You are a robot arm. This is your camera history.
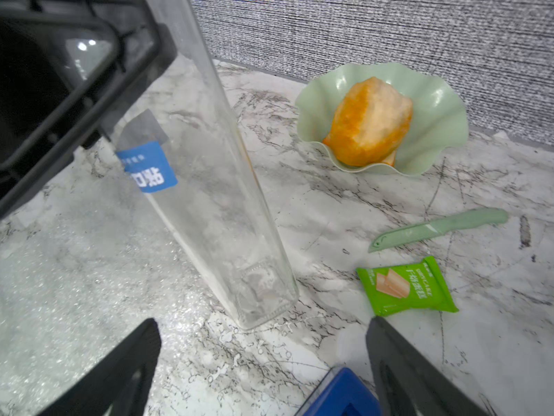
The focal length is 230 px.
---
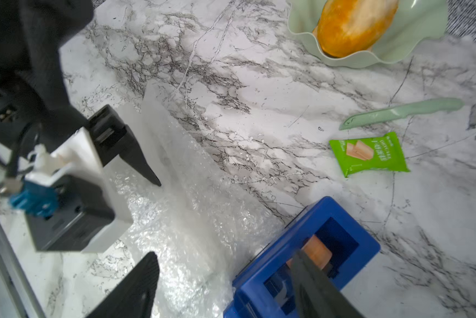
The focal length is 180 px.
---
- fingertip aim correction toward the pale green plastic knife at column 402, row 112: Right: 11 inches and up: 1 inch
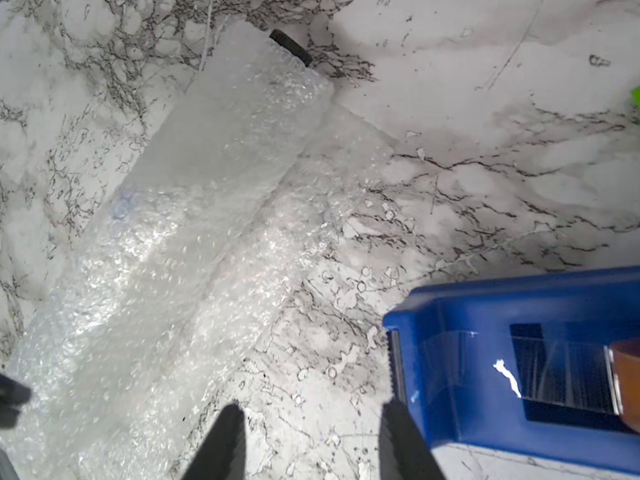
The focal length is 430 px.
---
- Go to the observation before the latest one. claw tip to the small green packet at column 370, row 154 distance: 10 inches
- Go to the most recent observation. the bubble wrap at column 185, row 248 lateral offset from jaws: Left: 3 inches
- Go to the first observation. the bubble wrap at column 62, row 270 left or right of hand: Left
